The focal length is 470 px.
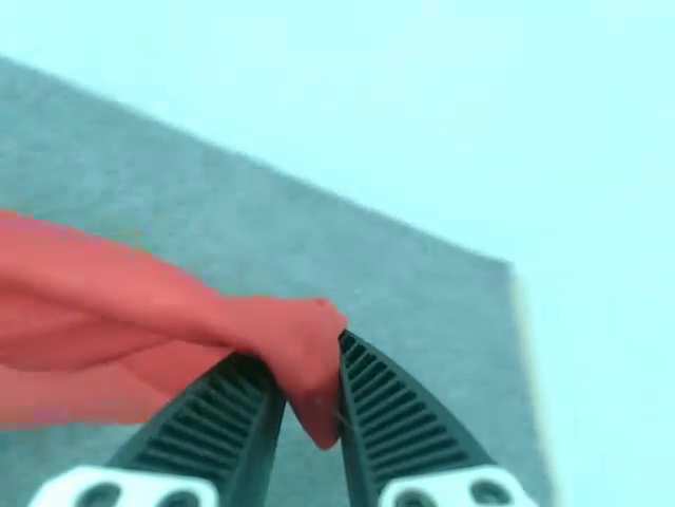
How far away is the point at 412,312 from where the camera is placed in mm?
565

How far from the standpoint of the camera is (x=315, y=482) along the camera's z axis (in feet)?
1.341

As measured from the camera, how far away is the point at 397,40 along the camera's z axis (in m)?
0.471

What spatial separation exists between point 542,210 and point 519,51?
241 millimetres

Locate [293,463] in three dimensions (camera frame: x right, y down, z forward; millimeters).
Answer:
(-46, 178, 407)

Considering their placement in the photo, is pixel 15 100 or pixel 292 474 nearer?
pixel 292 474

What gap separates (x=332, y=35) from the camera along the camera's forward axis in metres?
0.457

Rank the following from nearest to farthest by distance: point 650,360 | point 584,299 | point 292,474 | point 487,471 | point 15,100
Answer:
point 487,471 → point 292,474 → point 15,100 → point 650,360 → point 584,299

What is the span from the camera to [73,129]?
46.2cm

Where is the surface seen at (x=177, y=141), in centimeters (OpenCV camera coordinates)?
(-18.4, -12.2, 51.7)

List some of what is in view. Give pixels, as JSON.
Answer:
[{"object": "red shirt", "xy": [138, 318]}]

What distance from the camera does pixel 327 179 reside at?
58.9 cm

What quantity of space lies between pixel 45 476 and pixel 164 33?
0.382 m

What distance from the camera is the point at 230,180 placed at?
52.6cm

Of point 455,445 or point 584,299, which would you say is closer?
point 455,445

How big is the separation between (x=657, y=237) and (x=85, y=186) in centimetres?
65.1

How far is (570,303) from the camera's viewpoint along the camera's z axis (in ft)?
2.116

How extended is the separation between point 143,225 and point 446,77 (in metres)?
0.342
